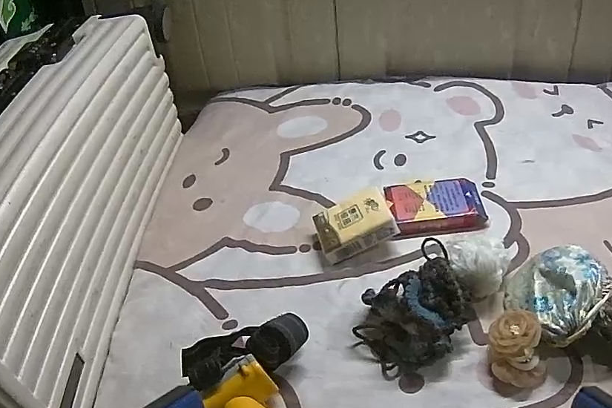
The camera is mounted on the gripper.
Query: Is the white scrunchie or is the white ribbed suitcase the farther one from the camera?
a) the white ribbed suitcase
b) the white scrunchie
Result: b
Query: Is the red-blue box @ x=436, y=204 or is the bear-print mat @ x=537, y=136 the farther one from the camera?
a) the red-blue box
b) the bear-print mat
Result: b
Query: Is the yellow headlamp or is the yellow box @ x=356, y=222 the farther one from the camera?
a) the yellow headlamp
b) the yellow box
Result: b
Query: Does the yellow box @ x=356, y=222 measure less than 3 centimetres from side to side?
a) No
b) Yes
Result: a
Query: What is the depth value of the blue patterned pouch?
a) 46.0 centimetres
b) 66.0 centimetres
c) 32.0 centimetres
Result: a
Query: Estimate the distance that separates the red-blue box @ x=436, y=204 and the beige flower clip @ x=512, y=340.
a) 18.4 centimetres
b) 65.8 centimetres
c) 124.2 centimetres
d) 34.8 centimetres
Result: a
